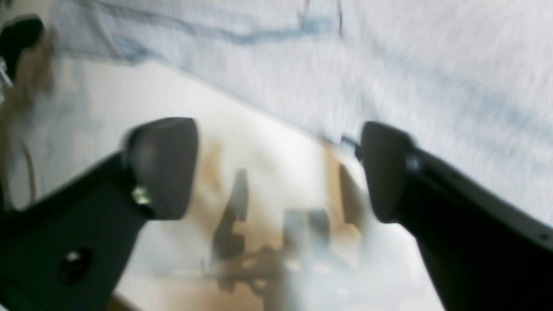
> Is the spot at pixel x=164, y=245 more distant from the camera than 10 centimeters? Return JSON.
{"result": true}
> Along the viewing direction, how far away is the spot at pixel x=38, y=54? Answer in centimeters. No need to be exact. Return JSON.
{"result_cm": 34}
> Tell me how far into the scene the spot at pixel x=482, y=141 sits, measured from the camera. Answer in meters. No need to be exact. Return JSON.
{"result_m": 0.16}
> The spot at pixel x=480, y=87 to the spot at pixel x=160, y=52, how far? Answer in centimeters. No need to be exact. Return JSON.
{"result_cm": 30}
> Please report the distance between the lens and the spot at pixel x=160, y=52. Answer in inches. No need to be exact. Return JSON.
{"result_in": 10}
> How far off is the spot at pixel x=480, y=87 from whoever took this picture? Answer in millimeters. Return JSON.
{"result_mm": 163}
